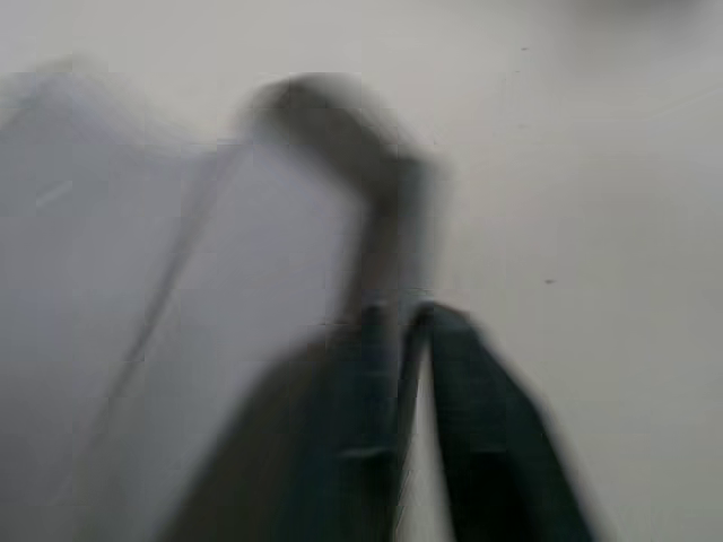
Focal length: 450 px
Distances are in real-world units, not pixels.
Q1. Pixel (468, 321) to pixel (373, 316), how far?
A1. 1.9 centimeters

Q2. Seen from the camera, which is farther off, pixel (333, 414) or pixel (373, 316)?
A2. pixel (373, 316)

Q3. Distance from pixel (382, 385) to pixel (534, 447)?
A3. 2.3 centimeters

